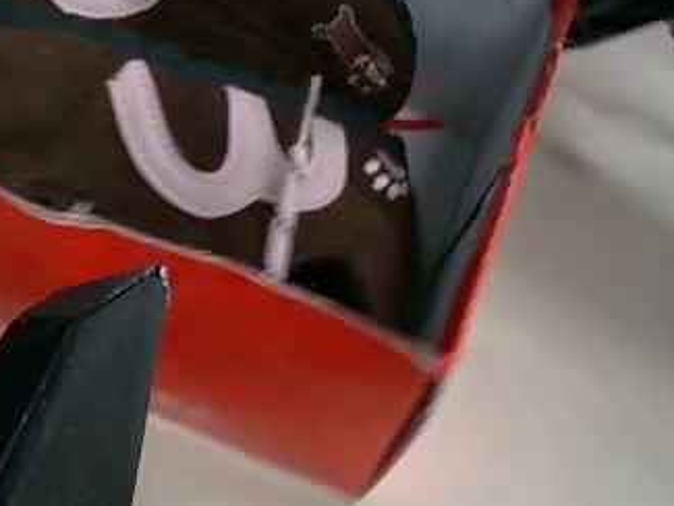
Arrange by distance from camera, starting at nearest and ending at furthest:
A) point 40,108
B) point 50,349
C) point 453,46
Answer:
point 50,349, point 40,108, point 453,46

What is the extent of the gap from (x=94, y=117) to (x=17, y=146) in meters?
0.020

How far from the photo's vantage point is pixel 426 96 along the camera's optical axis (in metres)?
0.279

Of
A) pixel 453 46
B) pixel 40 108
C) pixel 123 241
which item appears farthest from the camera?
pixel 453 46

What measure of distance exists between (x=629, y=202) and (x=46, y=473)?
260mm

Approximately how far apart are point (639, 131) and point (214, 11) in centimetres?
17.1

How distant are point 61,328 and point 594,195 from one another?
24.2cm

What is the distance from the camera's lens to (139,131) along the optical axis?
21.0cm

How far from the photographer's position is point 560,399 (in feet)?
0.791

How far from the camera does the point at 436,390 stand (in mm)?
162

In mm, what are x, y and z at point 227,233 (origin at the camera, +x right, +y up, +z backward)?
(-27, 5, -204)

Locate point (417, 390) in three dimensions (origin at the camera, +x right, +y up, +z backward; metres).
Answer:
(0.016, -0.027, -0.159)

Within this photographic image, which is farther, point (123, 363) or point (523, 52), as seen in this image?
point (523, 52)

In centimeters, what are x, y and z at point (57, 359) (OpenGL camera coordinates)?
(-2.5, -0.9, -7.4)

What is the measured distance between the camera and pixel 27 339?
77mm

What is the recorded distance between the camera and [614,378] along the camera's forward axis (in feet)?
0.814

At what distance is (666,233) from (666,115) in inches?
2.37

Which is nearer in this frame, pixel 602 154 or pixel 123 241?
pixel 123 241

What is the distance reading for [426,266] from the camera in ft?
0.806

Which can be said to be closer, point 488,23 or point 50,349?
point 50,349

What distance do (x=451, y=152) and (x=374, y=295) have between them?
3.15 inches

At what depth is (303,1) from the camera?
235mm

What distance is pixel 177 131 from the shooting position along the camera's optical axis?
211 millimetres
